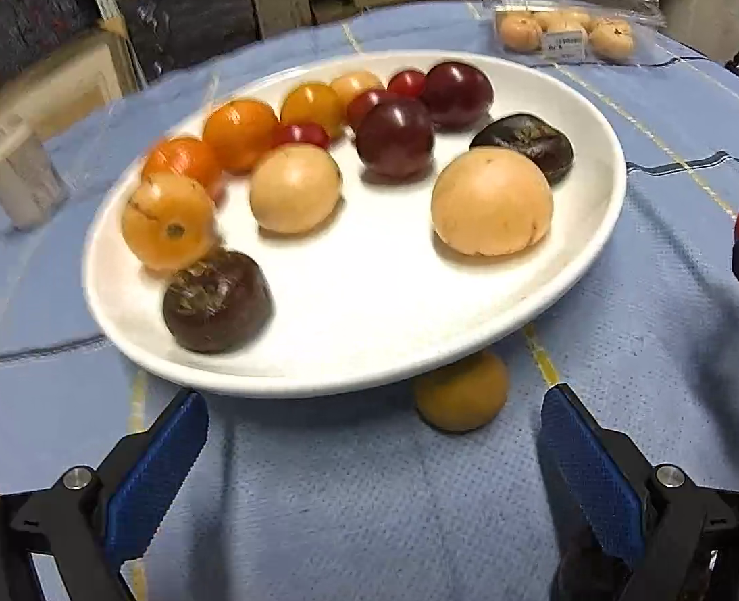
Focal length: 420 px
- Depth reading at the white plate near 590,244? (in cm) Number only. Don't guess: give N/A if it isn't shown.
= 10.6
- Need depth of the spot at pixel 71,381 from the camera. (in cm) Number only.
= 16.4
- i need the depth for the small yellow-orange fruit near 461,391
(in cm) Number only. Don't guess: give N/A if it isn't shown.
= 11.4
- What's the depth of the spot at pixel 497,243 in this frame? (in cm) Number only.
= 13.8
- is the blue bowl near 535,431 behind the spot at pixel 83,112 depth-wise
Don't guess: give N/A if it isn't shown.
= N/A
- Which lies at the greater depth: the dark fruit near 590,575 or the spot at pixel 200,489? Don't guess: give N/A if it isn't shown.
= spot at pixel 200,489
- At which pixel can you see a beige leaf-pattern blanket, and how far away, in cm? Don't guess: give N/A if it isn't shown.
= N/A
